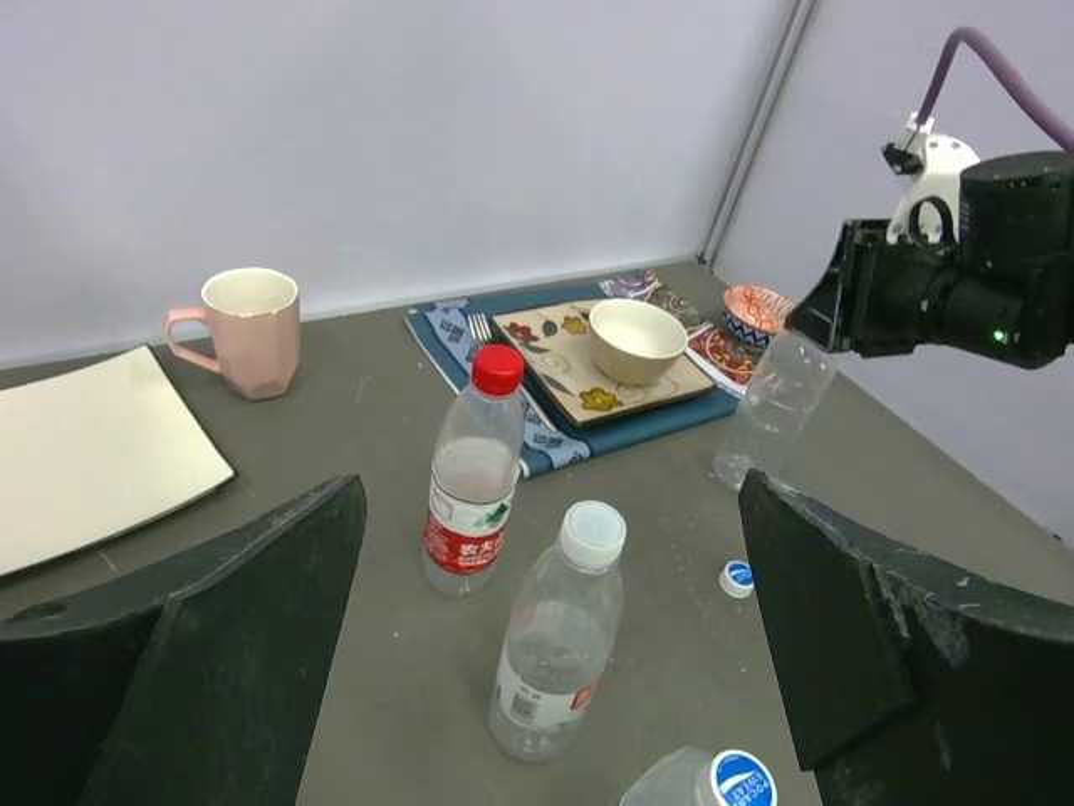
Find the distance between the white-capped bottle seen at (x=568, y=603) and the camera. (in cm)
34.4 cm

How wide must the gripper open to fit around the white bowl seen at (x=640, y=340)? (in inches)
4.5 in

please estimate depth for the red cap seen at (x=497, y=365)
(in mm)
403 mm

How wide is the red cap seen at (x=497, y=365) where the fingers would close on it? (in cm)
3.1 cm

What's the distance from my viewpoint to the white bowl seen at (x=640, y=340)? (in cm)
79.2 cm

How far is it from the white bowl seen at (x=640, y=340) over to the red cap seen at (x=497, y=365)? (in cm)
41.8 cm

